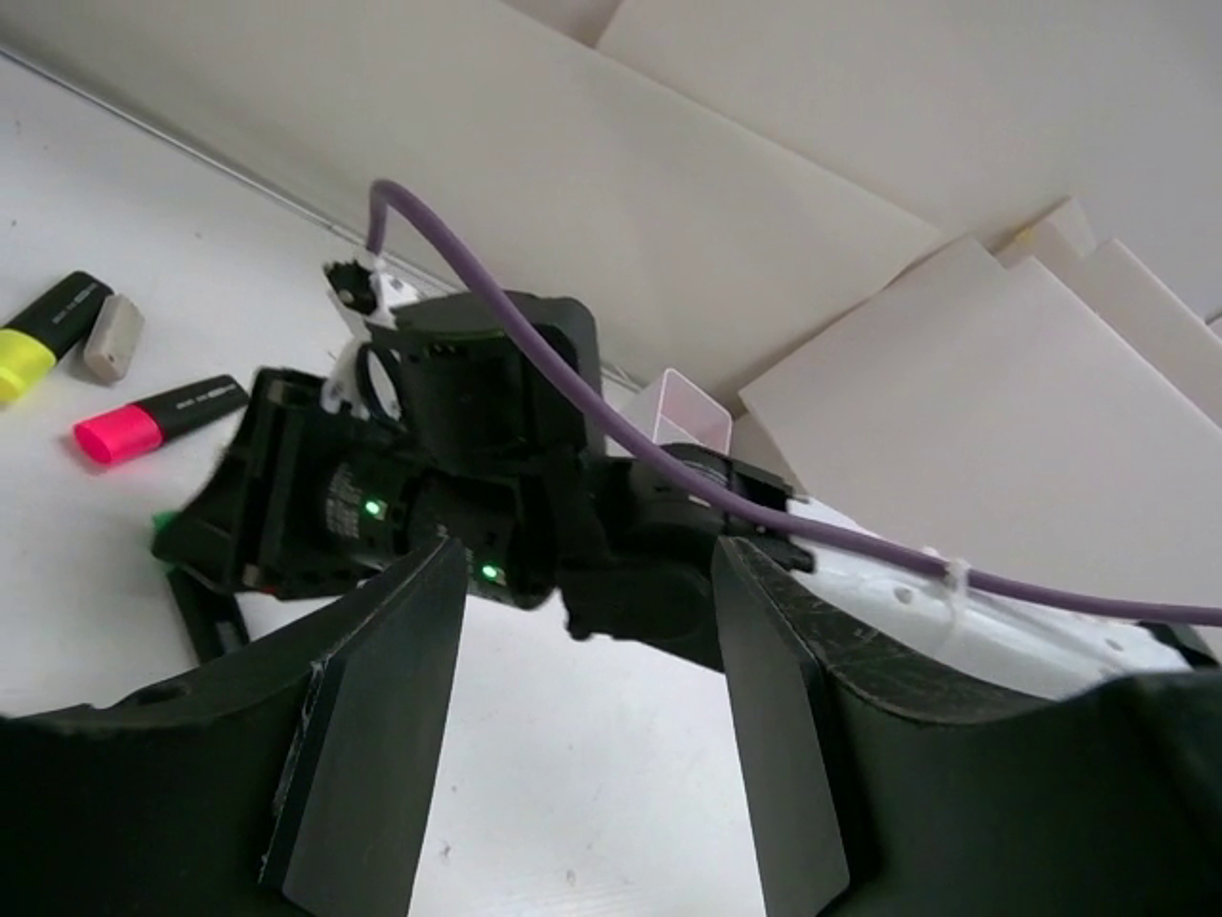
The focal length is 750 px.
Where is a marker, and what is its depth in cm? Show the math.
Pixel: (62, 316)
Edge pixels: (23, 309), (63, 355)
Apparent span = √((63 − 23)² + (355 − 309)²) = 61 px
Physical span ≈ 2.9 cm
Distance from the camera = focal length × physical span / apparent span = 750 × 2.9 / 61 = 35.7 cm
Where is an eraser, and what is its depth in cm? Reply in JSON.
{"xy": [111, 342], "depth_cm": 39.9}
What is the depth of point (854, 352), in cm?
99.6
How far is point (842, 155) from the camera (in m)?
0.80
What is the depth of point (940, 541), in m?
0.87
